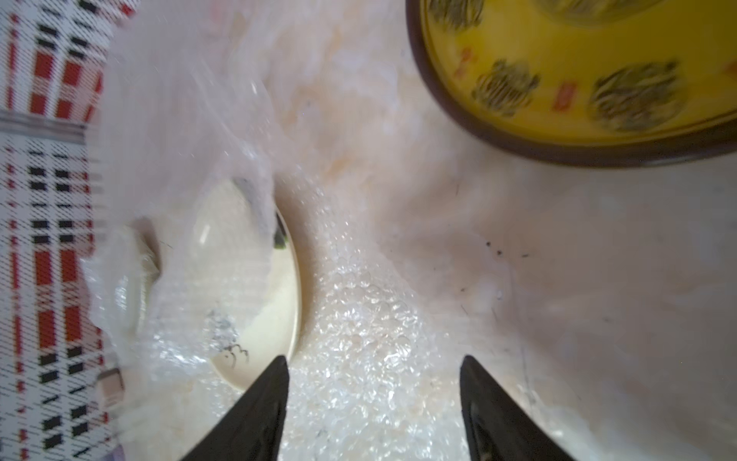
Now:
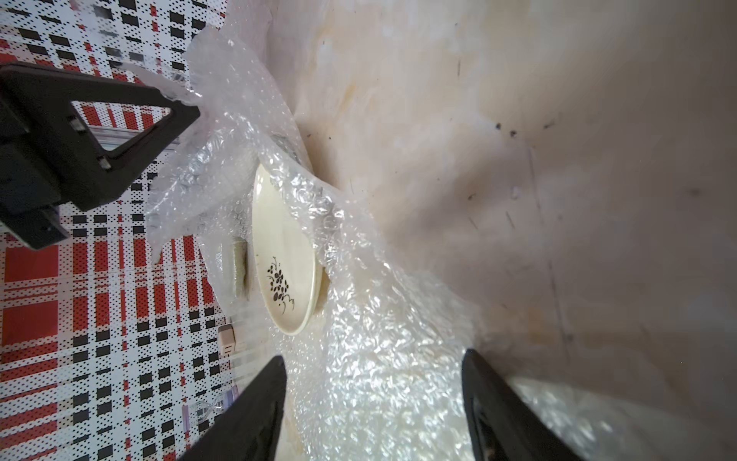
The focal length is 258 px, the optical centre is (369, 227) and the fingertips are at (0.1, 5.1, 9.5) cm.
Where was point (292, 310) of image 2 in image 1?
[245, 363]
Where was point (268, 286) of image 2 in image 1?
[207, 334]
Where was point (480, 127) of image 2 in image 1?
[473, 239]
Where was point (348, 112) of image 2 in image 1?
[338, 181]
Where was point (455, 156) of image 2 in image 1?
[451, 254]
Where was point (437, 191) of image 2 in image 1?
[433, 279]
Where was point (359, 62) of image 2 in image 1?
[354, 142]
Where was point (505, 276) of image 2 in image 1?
[489, 353]
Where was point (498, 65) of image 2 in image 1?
[490, 200]
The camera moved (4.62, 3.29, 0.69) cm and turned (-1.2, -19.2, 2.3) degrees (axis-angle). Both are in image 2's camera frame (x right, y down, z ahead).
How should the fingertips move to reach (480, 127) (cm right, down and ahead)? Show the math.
Same point in image 1: (473, 239)
Lens distortion: small
With the camera's turn undone = (473, 239) rotated by (1.2, 19.2, -2.3) degrees = (595, 229)
Shift in x = 595 - 480 = 115 px
Pixels from centre = 595 - 369 = 226 px
Depth = (focal length · move right - pixels from centre · move ahead) / shift = (258 · 4.62 - 226 · 0.69) / 115 = (1191.96 - 155.94) / 115 = 1036.02 / 115 = 9.0 cm
Right of the camera ≈ 3.9 cm
Down from the camera ≈ -3.2 cm
Offset = (right, down, depth) - fingertips = (3.9, -3.2, 9.0) - (0.1, 5.1, 9.5) = (3.8, -8.3, -0.5) cm
Between the fingers? no
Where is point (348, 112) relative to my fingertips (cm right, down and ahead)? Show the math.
Same point in image 1: (338, 181)
Lens distortion: small
With the camera's turn undone = (338, 181) rotated by (1.2, 19.2, -2.3) degrees = (424, 174)
Shift in x = 424 - 348 = 76 px
Pixels from centre = 424 - 369 = 55 px
Depth = (focal length · move right - pixels from centre · move ahead) / shift = (258 · 4.62 - 55 · 0.69) / 76 = (1191.96 - 37.95) / 76 = 1154.01 / 76 = 15.2 cm
Right of the camera ≈ -1.2 cm
Down from the camera ≈ -6.3 cm
Offset = (right, down, depth) - fingertips = (-1.2, -6.3, 15.2) - (0.1, 5.1, 9.5) = (-1.3, -11.4, 5.7) cm
Between the fingers? no
